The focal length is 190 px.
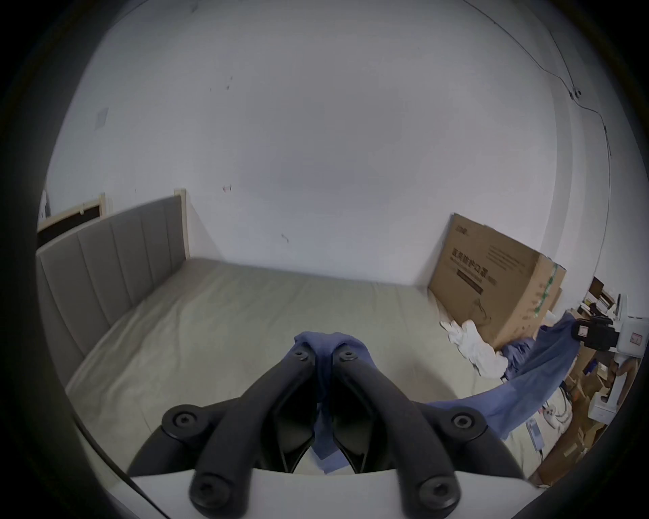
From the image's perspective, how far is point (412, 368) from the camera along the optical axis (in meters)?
0.526

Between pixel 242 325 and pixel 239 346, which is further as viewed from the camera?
pixel 242 325

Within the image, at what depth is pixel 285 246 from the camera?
98.0 cm

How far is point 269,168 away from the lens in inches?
32.32

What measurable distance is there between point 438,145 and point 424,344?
978mm

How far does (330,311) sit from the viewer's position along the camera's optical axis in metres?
0.755

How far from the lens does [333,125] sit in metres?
0.752

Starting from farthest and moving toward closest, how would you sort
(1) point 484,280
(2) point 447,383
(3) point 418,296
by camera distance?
(3) point 418,296 > (1) point 484,280 > (2) point 447,383

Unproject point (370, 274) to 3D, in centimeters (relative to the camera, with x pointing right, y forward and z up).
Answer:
(26.2, 106.9, -8.2)

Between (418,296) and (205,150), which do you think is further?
(418,296)

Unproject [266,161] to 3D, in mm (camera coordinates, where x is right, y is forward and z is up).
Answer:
(-276, 807, 468)

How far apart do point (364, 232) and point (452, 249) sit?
53.0 cm

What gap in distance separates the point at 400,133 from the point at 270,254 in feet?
3.029

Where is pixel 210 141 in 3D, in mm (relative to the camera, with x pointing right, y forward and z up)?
(-579, 732, 600)

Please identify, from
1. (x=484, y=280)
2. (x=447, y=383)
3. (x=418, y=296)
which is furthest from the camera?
(x=418, y=296)

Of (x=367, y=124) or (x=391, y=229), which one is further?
(x=391, y=229)

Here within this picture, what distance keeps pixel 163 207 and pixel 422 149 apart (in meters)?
1.291

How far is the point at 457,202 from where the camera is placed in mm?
916

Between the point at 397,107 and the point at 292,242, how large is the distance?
2.919 feet

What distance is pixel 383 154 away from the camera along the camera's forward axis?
0.815 m

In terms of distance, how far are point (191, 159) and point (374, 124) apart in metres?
0.944

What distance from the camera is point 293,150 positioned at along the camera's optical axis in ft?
2.607

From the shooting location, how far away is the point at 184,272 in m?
0.788
